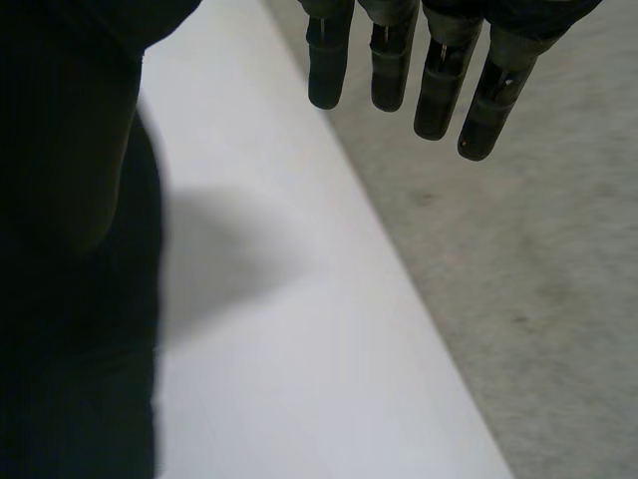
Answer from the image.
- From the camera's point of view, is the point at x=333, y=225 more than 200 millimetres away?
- yes
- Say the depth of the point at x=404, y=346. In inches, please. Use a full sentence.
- The z-distance from the camera to the point at x=404, y=346 is 16.7 inches.
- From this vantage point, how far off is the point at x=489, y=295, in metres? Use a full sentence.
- The camera sees the point at x=489, y=295 at a depth of 0.523 metres.
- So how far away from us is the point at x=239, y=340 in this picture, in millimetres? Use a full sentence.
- The z-distance from the camera to the point at x=239, y=340 is 230 millimetres.
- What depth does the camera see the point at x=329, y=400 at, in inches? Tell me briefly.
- The depth of the point at x=329, y=400 is 10.7 inches.
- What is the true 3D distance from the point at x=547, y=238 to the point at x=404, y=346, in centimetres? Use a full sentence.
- The direct distance between the point at x=547, y=238 and the point at x=404, y=346 works out to 23.4 centimetres.
